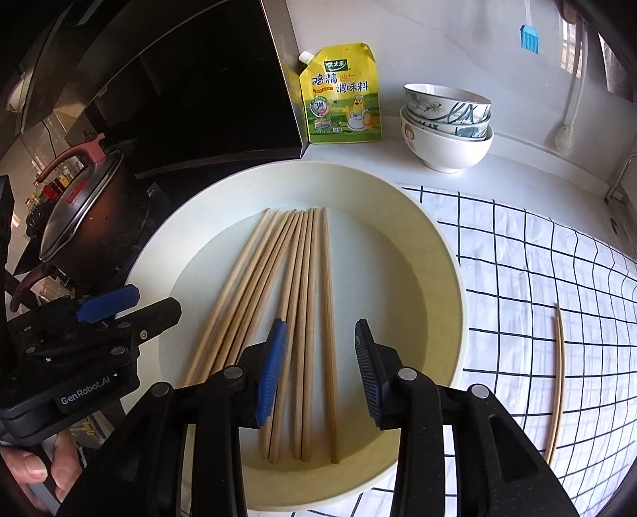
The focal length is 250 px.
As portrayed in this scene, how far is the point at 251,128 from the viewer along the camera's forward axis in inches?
13.60

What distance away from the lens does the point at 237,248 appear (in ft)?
0.821

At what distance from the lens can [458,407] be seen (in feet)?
0.209

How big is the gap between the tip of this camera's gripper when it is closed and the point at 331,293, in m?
0.078

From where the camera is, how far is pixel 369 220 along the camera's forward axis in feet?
0.761

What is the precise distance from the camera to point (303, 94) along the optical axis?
32.0 cm

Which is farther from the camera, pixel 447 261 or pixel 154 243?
pixel 154 243

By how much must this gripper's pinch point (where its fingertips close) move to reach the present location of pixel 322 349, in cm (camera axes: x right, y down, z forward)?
(0.1, 2.4, 5.4)

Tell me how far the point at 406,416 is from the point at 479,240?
240 millimetres

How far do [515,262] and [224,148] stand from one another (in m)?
0.488

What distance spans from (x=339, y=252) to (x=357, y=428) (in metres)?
0.151

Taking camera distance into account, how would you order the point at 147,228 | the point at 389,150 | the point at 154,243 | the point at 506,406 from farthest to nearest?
1. the point at 389,150
2. the point at 147,228
3. the point at 154,243
4. the point at 506,406

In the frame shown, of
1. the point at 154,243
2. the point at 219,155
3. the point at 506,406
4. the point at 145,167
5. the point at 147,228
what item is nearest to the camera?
the point at 506,406

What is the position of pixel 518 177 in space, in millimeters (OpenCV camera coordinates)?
(324, -153, 279)

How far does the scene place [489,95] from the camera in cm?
23.7

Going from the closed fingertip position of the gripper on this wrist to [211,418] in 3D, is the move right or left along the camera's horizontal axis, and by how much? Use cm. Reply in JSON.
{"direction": "left", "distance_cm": 3.1}

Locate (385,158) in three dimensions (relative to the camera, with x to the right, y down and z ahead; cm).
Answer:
(10.0, -17.0, 33.4)

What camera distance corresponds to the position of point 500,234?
0.225 m

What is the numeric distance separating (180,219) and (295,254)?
0.132 meters

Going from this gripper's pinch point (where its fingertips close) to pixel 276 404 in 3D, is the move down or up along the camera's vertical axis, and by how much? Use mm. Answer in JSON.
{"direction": "down", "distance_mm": 63}

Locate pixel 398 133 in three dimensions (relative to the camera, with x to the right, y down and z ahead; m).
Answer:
(0.132, -0.233, 0.350)

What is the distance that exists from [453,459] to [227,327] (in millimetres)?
228

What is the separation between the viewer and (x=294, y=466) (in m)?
0.136

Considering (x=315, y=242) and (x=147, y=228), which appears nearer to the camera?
(x=315, y=242)

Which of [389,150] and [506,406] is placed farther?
[389,150]

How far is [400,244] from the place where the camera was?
21.3 cm

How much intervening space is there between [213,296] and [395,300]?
6.68 inches
